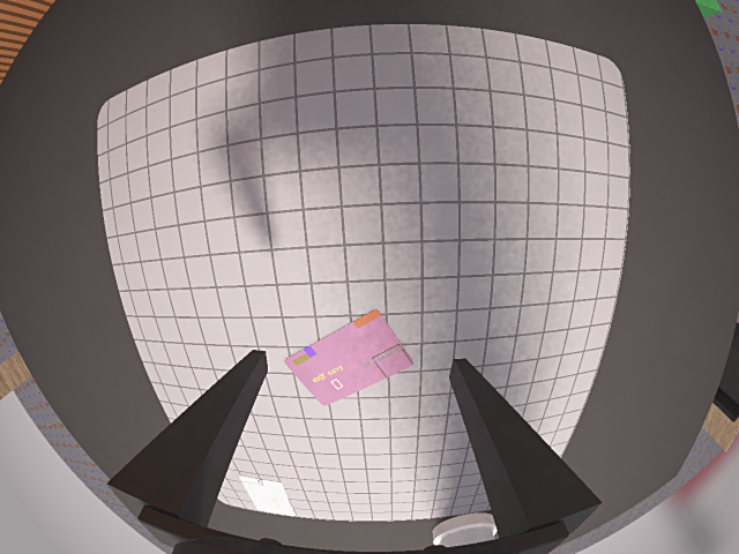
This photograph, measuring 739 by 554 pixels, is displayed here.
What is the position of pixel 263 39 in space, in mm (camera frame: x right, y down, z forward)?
(-71, -160, 152)

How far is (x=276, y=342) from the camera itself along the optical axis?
219 mm

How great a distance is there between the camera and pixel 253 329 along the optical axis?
0.709 ft

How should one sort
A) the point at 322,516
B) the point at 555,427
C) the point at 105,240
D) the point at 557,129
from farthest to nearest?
the point at 322,516
the point at 555,427
the point at 105,240
the point at 557,129

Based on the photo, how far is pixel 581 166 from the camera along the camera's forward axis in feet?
0.558

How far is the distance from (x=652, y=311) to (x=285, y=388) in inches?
13.81

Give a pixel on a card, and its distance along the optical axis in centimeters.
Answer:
(350, 359), 22.0 centimeters

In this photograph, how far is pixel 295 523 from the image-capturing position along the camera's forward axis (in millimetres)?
314

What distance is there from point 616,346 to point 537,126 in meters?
0.211

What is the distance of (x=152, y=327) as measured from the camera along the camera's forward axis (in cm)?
22.1

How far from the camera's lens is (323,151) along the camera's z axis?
176 mm

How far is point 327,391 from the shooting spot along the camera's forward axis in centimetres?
23.0

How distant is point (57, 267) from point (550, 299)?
48.5 centimetres

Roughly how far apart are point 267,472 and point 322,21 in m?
0.412

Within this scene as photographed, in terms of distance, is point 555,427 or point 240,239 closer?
point 240,239

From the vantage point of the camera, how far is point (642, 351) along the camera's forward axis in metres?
0.216

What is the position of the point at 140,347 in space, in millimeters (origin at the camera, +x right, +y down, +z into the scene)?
(-222, 69, 230)

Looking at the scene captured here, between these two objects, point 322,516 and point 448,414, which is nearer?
point 448,414
